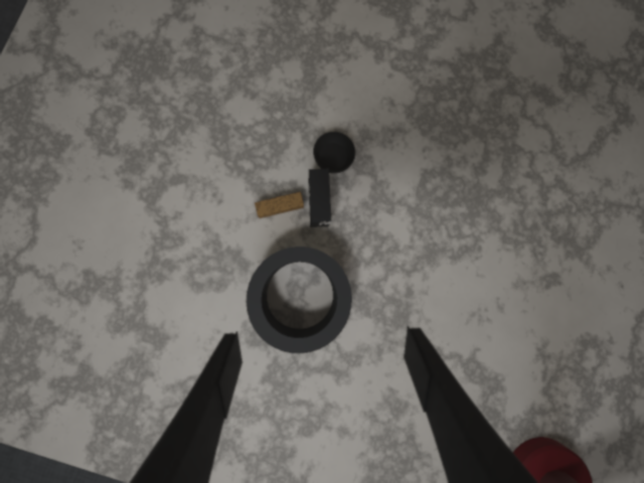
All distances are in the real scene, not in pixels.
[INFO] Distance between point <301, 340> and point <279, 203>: 0.149 m
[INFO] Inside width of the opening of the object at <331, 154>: 0.047 m
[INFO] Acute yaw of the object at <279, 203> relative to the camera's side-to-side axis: 15 deg
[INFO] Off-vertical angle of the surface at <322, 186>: 90 deg
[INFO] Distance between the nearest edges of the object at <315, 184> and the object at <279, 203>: 0.006 m
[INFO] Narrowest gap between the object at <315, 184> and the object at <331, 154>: 0.005 m
